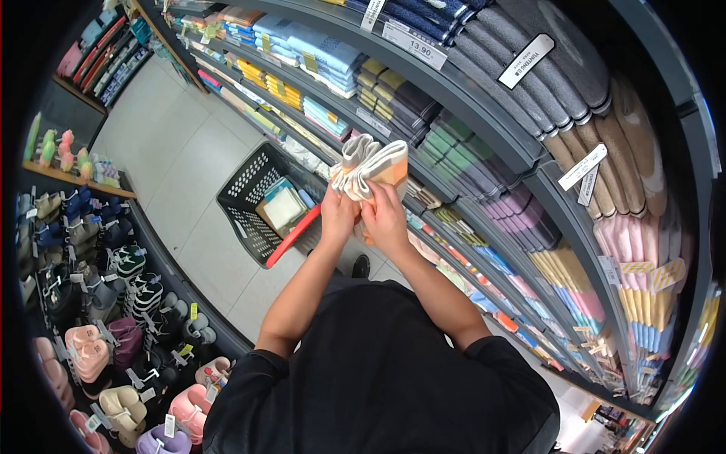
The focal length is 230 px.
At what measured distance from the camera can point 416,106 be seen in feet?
1.300

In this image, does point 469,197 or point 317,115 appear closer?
point 469,197

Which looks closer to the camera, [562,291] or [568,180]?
[568,180]

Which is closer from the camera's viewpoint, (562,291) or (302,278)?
(302,278)

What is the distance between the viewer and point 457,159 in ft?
1.373

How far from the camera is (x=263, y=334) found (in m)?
0.351

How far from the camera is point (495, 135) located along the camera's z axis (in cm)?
26.5

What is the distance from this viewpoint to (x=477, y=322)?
391 mm

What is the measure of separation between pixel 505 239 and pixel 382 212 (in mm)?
388

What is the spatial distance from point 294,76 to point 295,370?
26.54 inches

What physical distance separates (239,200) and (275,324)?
1.010 m

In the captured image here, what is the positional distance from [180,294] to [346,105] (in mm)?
1776

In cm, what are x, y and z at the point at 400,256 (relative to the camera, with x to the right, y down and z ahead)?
(5.0, 4.2, 40.6)

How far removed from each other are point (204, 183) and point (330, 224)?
2.214 metres

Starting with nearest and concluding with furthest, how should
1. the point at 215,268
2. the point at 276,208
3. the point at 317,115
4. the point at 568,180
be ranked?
the point at 568,180, the point at 317,115, the point at 276,208, the point at 215,268

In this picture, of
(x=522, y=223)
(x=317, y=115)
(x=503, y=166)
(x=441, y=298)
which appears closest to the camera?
(x=503, y=166)

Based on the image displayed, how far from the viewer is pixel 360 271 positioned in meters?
1.477

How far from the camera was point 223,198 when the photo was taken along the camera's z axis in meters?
0.971

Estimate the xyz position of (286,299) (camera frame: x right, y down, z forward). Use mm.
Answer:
(-153, 119, 384)

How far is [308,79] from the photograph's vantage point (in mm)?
513

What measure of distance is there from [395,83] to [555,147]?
1.022 ft

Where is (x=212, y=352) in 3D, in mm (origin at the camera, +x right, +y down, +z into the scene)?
(-1152, 862, 1217)

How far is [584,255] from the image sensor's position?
0.284 meters
